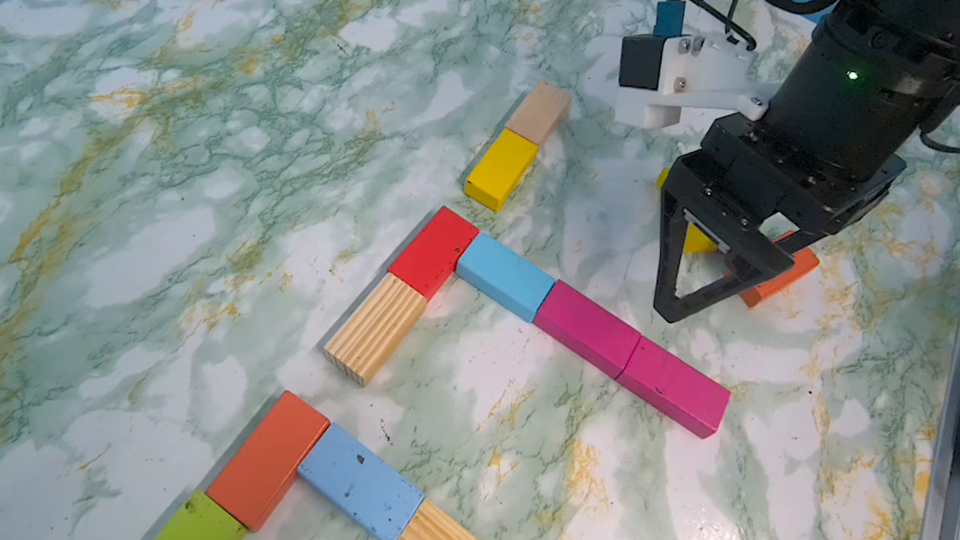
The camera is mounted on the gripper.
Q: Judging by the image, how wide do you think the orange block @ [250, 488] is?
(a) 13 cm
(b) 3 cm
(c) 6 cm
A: b
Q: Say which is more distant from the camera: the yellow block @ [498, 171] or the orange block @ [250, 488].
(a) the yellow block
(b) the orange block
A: a
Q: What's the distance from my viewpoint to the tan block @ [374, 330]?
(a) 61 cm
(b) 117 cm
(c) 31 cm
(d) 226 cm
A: c
